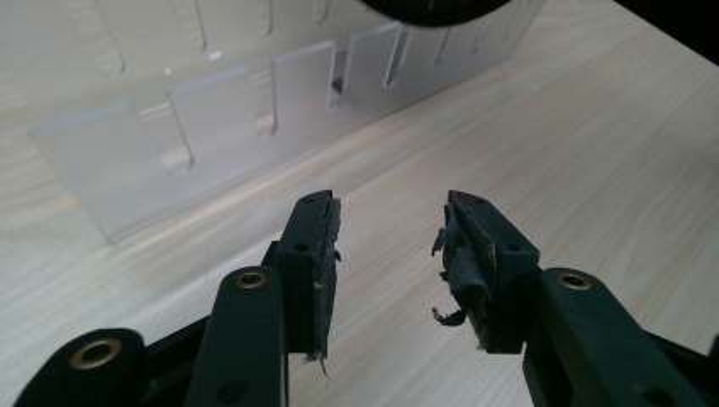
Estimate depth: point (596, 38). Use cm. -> 35.9 centimetres
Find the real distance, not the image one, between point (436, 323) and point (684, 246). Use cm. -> 17.8 centimetres
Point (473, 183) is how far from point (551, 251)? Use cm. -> 5.6 centimetres
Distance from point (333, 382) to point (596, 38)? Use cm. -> 40.0 centimetres
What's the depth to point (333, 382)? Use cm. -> 14.1 centimetres
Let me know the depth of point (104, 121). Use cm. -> 10.6 centimetres
